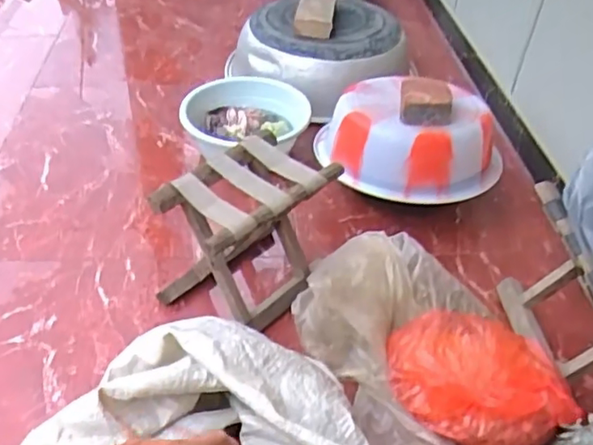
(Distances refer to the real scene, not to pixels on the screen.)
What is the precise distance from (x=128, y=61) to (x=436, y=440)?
5.087 ft

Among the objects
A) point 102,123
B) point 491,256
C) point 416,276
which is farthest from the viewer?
point 102,123

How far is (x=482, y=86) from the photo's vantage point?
6.667 feet

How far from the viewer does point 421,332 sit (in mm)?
1082

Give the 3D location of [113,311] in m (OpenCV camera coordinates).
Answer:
(-0.372, 0.182, 1.179)

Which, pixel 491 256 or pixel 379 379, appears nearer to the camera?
pixel 379 379

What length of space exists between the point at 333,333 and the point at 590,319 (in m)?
0.559

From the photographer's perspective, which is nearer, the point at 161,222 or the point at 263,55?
the point at 161,222

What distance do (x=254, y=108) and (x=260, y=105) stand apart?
28 mm

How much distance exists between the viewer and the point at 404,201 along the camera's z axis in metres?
1.358

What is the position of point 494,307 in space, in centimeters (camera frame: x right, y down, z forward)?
(41.5, 17.9, 129.7)

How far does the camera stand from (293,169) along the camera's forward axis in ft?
3.719

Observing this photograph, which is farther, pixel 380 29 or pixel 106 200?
pixel 380 29

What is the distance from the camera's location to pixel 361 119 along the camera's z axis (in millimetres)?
1306

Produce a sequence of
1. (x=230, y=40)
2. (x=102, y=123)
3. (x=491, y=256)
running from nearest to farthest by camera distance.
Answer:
(x=491, y=256), (x=102, y=123), (x=230, y=40)

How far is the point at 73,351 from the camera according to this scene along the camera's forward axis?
1107 mm

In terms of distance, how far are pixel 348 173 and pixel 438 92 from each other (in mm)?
268

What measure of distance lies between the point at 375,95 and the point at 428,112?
149mm

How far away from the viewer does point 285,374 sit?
2.993 feet

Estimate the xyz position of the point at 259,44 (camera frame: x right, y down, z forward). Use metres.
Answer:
(-0.116, -0.545, 1.812)

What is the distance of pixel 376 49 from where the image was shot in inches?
70.05

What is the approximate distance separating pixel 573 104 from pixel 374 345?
103.8cm

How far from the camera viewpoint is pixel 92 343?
3.696ft
